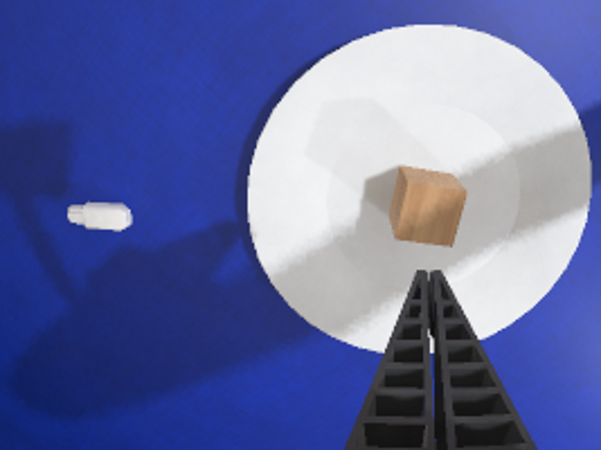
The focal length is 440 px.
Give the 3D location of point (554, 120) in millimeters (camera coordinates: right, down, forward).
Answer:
(157, -65, 234)

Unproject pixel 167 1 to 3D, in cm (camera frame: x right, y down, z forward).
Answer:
(-8.9, -13.6, 24.3)

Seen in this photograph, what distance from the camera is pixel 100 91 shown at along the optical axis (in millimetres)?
269

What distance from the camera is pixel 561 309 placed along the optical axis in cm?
30.7

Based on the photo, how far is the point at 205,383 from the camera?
0.361 meters

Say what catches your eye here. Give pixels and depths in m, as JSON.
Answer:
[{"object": "plate", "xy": [428, 124], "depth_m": 0.255}, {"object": "cube", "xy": [426, 205], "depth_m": 0.239}, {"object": "plug", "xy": [100, 214], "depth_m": 0.290}]

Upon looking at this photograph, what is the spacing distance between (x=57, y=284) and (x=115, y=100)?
0.170m

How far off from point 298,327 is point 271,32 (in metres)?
0.209

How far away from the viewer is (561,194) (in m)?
0.255

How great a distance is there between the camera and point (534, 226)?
0.270 meters

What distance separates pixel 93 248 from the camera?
0.318 m

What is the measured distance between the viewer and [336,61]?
0.233 meters

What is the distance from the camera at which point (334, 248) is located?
293mm
